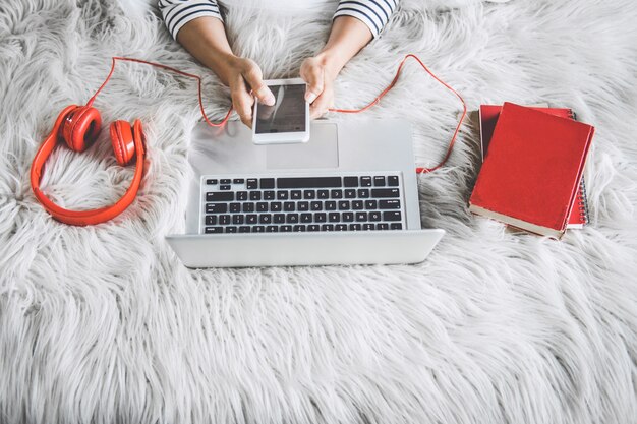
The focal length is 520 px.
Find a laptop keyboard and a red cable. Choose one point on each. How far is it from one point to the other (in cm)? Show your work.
Laptop keyboard: at (302, 203), depth ≈ 72.5 cm
Red cable: at (340, 111), depth ≈ 80.4 cm
Gap across the image ≈ 15.4 cm
Depth gap = 80.4 - 72.5 = 7.9 cm
Total distance = √(gap across the image² + depth gap²) = √(15.4² + 7.9²) = 17.3 cm
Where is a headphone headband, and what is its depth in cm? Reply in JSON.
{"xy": [92, 213], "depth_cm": 74.0}
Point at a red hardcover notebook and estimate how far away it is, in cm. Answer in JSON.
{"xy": [532, 170], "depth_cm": 73.3}
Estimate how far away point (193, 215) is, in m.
0.726
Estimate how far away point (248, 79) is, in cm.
73.1
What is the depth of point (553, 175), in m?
0.727
